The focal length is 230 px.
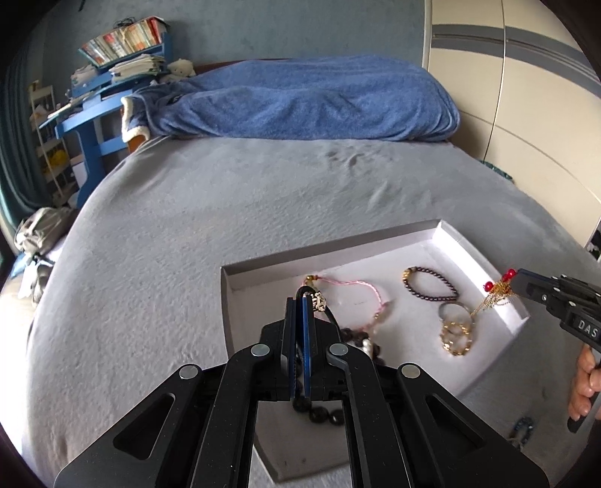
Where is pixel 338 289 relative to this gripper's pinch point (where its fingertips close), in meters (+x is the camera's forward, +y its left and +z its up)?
(0.106, -0.040, -0.008)

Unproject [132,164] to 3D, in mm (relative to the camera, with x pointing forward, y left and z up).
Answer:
(452, 431, 214)

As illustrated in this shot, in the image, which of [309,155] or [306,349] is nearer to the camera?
[306,349]

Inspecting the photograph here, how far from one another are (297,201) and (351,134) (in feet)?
1.777

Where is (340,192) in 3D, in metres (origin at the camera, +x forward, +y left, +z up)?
(0.406, -0.071, 0.101)

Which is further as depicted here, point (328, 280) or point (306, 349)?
point (328, 280)

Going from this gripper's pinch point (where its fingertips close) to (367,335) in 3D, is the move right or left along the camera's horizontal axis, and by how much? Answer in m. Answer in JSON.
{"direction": "right", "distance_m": 0.058}

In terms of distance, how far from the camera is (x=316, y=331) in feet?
0.304

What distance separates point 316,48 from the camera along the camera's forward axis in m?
1.146

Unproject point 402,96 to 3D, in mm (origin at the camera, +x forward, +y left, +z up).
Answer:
(713, -409, 607)

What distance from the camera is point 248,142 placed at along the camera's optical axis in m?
0.678

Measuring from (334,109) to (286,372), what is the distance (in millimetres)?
869

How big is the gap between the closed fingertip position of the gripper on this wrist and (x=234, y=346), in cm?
7.4

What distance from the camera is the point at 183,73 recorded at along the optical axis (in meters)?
0.968

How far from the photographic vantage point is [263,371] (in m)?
0.071

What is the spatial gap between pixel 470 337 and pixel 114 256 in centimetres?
46.0

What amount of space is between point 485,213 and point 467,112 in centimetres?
133.2

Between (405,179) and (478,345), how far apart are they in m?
0.397

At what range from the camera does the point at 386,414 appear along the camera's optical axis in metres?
0.047

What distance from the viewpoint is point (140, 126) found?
1.899 feet

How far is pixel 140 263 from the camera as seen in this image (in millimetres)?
253

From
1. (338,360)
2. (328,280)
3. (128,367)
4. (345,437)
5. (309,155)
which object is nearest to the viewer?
(338,360)

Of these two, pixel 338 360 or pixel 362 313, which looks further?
pixel 362 313

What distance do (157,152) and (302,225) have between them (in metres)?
0.547

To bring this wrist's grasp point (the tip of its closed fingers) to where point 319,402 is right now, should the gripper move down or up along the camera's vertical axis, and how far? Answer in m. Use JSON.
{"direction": "down", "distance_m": 0.083}

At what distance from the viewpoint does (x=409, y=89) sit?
0.704 m

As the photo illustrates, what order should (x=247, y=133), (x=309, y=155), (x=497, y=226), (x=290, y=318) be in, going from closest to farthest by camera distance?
(x=290, y=318) < (x=497, y=226) < (x=309, y=155) < (x=247, y=133)
